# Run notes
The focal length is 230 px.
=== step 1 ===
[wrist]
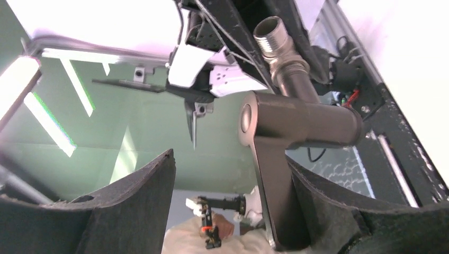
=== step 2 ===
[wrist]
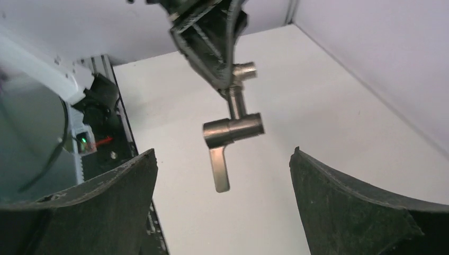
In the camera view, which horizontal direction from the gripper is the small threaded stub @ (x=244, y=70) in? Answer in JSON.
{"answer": "right"}

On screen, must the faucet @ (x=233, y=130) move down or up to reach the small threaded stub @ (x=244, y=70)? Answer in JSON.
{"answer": "up"}

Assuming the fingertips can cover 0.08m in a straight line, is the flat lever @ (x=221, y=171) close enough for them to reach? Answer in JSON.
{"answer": false}

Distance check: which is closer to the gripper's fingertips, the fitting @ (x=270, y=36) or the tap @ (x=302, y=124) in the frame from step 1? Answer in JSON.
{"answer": "tap"}

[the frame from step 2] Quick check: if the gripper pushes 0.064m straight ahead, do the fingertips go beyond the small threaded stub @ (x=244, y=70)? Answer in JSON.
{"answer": false}

